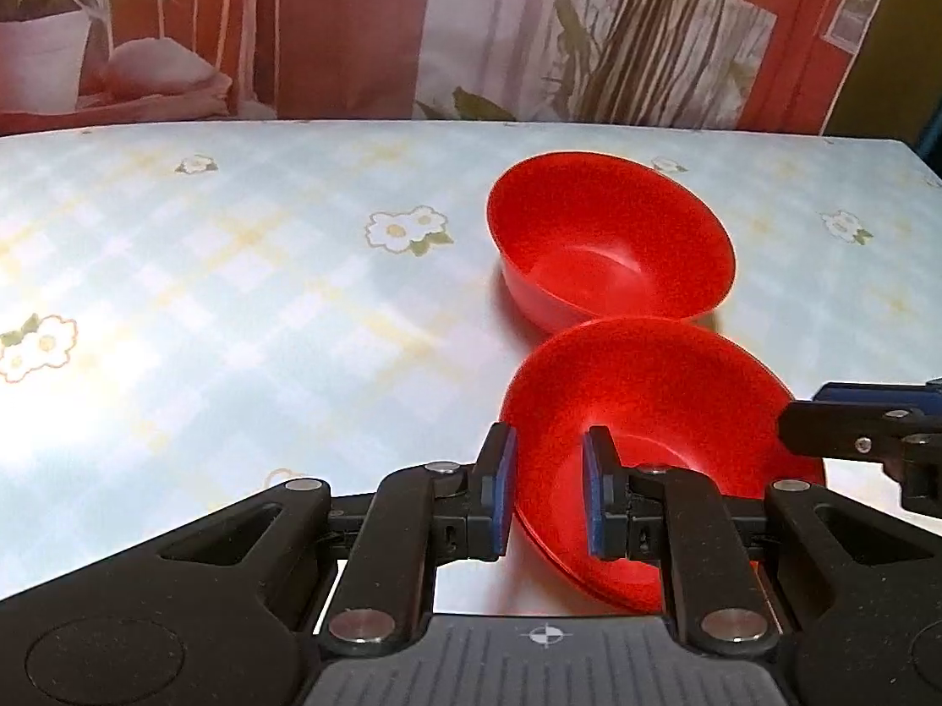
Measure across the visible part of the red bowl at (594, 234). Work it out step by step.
True size ≈ 11.3 cm
Edge pixels: (498, 247), (722, 227)
Size in the image = √((722 − 498)² + (247 − 227)²) = 225 px
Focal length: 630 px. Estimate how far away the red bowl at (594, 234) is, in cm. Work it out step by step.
Distance = focal length × true size ÷ size in the image = 630 × 11.3 ÷ 225 = 31.6 cm
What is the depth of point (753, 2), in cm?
47.3
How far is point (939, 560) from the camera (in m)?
0.064
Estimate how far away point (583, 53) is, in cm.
49.1
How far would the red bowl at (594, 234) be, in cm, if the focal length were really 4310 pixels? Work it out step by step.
Distance = focal length × true size ÷ size in the image = 4310 × 11.3 ÷ 225 = 216.5 cm
